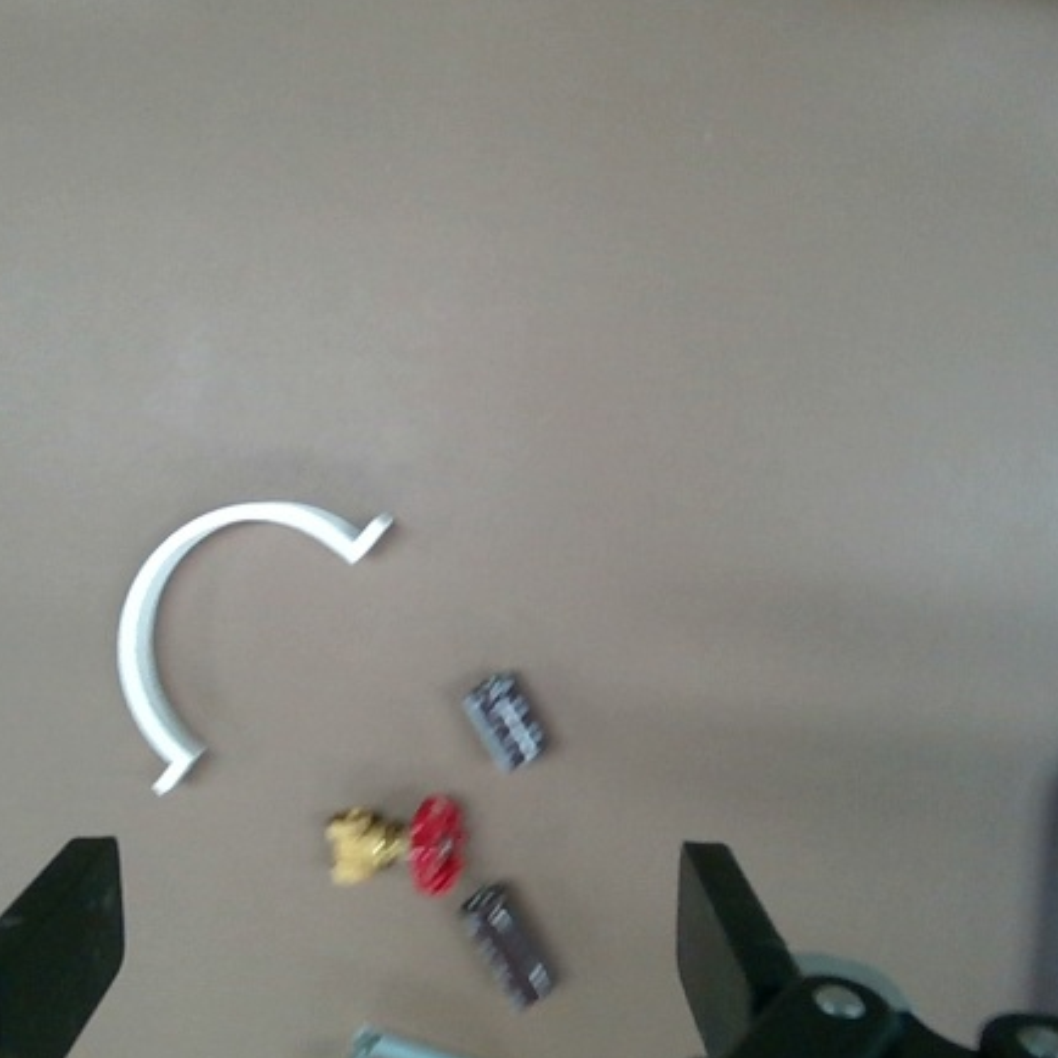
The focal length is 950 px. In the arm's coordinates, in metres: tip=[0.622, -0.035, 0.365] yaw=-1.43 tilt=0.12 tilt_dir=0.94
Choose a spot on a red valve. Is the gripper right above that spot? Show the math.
Red valve: pixel (437, 832)
Where the gripper would land: (500, 642)
Error right in the image: about -0.034 m
Error up in the image: about -0.095 m
Image right, in the arm's axes = (cos(yaw), sin(yaw)) = (cos(-1.43), sin(-1.43)) = (0.140, -0.990)
Image up, in the arm's axes = (-sin(yaw), cos(yaw)) = (0.990, 0.140)
Move = error right * image right + error up * image up = -0.034 * (0.140, -0.990) + (-0.095) * (0.990, 0.140) = (-0.099, 0.020) m
Target = tip + move = (0.622, -0.035) + (-0.099, 0.020) = (0.523, -0.015) m
Distance to move = sqrt((-0.099)^2 + 0.020^2) = 0.101 m
Lined up (within 0.02 m)? 0.101 >= 0.02, so no
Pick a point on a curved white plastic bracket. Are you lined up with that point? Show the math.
Curved white plastic bracket: pixel (149, 708)
Where the gripper would land: (500, 642)
Error right in the image: about -0.199 m
Error up in the image: about -0.032 m
Image right, in the arm's axes = (cos(yaw), sin(yaw)) = (cos(-1.43), sin(-1.43)) = (0.140, -0.990)
Image up, in the arm's axes = (-sin(yaw), cos(yaw)) = (0.990, 0.140)
Move = error right * image right + error up * image up = -0.199 * (0.140, -0.990) + (-0.032) * (0.990, 0.140) = (-0.060, 0.193) m
Target = tip + move = (0.622, -0.035) + (-0.060, 0.193) = (0.562, 0.158) m
Distance to move = sqrt((-0.060)^2 + 0.193^2) = 0.202 m
Lined up (within 0.02 m)? 0.202 >= 0.02, so no
